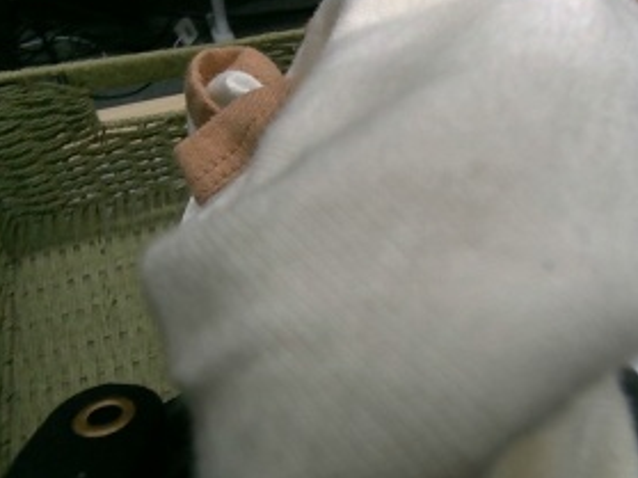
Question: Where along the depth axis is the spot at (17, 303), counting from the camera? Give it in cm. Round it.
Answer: 34 cm

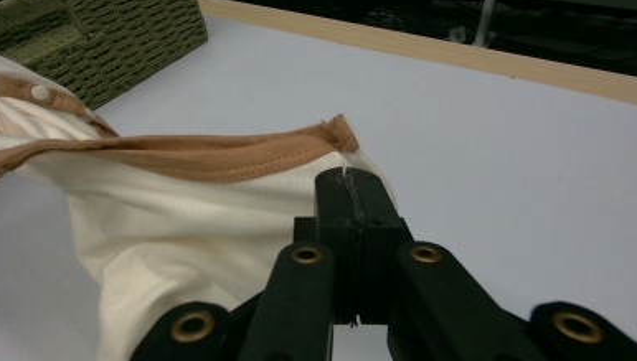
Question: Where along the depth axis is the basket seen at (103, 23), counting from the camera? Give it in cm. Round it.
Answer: 37 cm

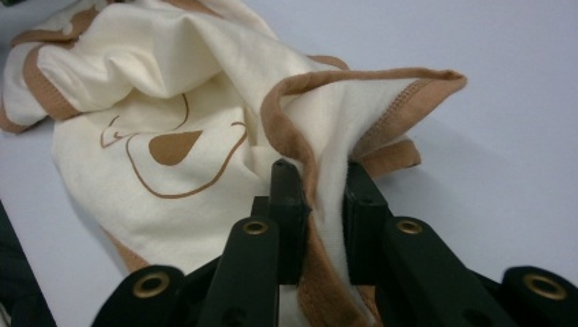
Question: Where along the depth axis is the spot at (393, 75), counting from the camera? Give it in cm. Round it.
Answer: 10 cm

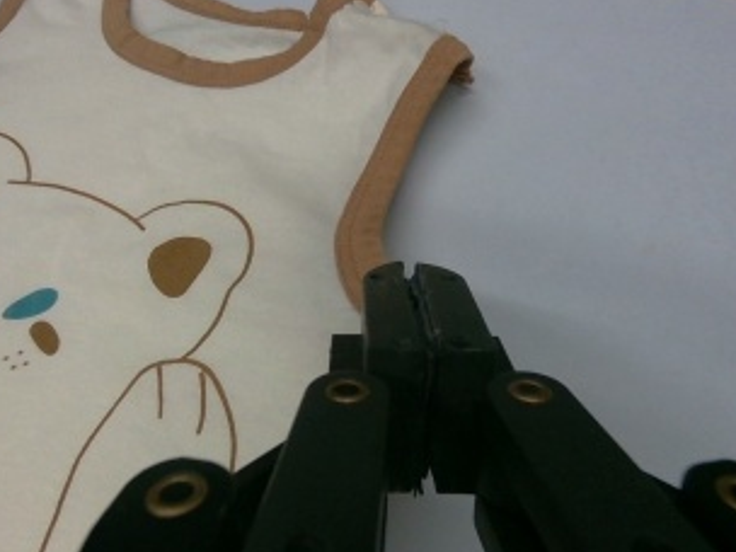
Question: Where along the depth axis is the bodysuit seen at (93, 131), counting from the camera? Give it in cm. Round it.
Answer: 20 cm

